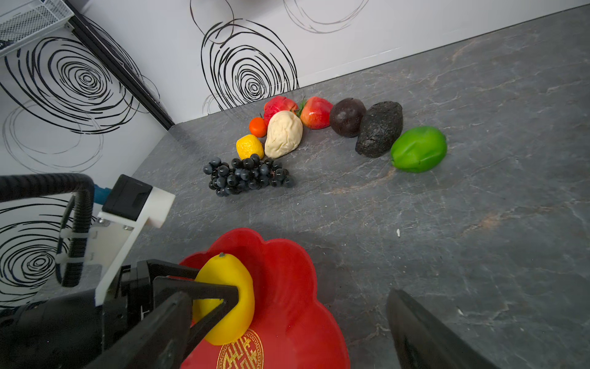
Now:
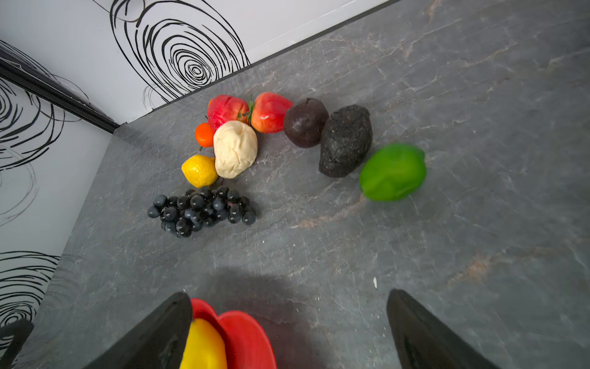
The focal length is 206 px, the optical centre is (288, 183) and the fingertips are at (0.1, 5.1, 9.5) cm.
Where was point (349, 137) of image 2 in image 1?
[385, 119]
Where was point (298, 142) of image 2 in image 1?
[340, 130]
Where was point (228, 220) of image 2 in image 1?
[270, 184]
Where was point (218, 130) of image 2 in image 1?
[274, 115]
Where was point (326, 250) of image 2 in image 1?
[355, 209]
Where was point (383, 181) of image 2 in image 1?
[410, 148]
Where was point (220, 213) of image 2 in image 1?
[263, 178]
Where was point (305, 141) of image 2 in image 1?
[346, 128]
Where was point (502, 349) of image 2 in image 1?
[512, 280]
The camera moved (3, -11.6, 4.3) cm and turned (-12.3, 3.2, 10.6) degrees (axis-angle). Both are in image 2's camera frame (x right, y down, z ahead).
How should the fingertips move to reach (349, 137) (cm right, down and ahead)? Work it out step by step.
Match in image 1: (385, 119)
Lens distortion: small
Corrected for the turn = (385, 119) rotated by (12.3, -3.2, -10.6) degrees = (362, 51)
Parallax in y = 51 - 137 = -86 px
Pixels from centre = 51 - 183 = -132 px
Depth = (focal length * move down - pixels from centre * move ahead) / parallax = (206 * (-11.6) - (-132) * 4.3) / (-86) = (-2389.6 - (-567.6)) / (-86) = -1822 / (-86) = 21.2 cm
Right of the camera: about 6.2 cm
Down from the camera: about -4.5 cm
Offset = (right, down, depth) - fingertips = (6.2, -4.5, 21.2) - (0.1, 5.1, 9.5) = (6.1, -9.6, 11.7) cm
Between the fingers? no
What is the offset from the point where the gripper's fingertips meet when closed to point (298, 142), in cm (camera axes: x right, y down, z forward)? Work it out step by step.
Match in image 1: (340, 130)
Lens distortion: small
Corrected for the turn = (340, 130) rotated by (12.3, -3.2, -10.6) degrees = (316, 72)
Parallax in y = 72 - 142 = -70 px
Pixels from centre = 72 - 183 = -111 px
Depth = (focal length * move down - pixels from centre * move ahead) / parallax = (206 * (-11.6) - (-111) * 4.3) / (-70) = (-2389.6 - (-477.3)) / (-70) = -1912.3 / (-70) = 27.3 cm
Right of the camera: about 1.3 cm
Down from the camera: about -5.0 cm
Offset = (right, down, depth) - fingertips = (1.3, -5.0, 27.3) - (0.1, 5.1, 9.5) = (1.2, -10.1, 17.8) cm
Between the fingers? no
